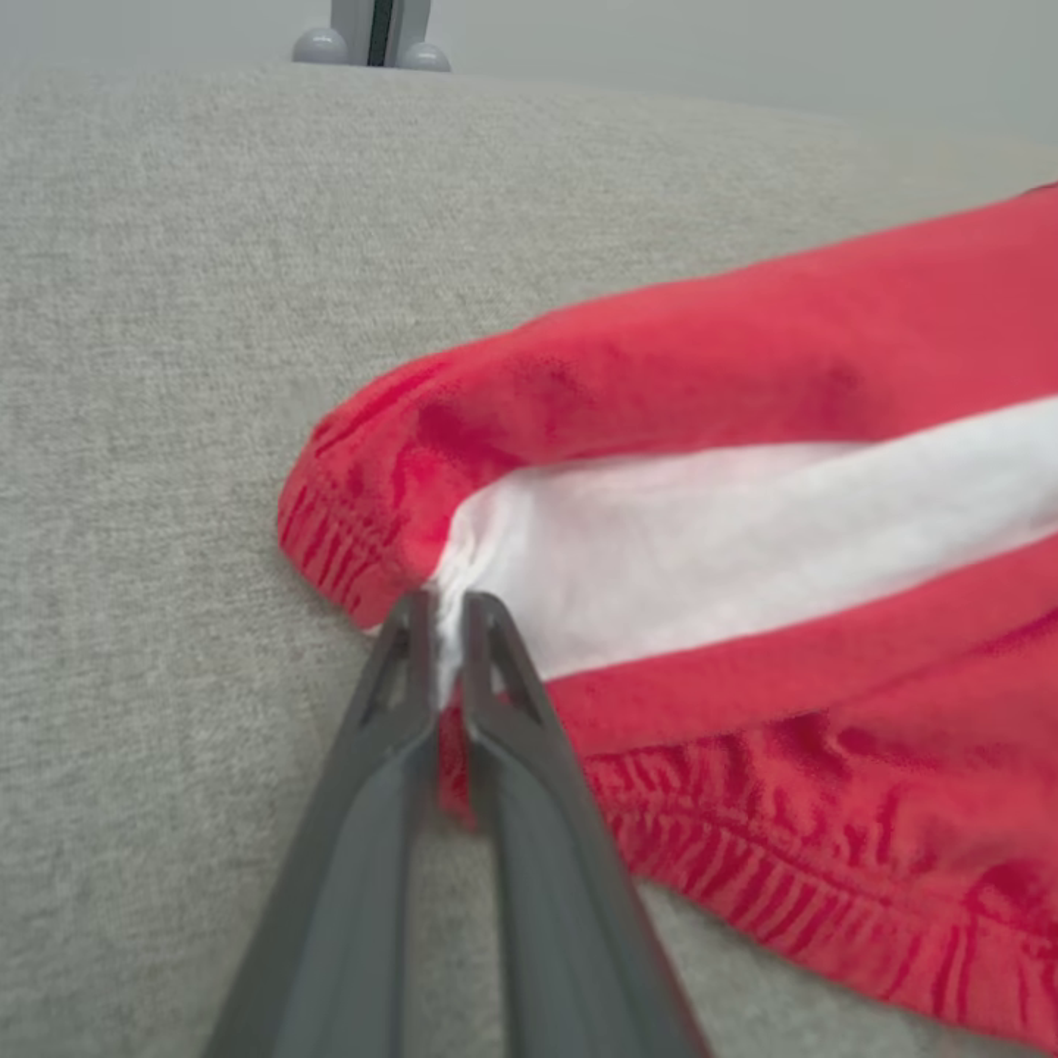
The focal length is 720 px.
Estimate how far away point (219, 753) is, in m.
0.104
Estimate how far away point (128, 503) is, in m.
0.122
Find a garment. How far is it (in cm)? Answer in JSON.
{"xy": [919, 531], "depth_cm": 10.2}
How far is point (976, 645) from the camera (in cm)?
10.3
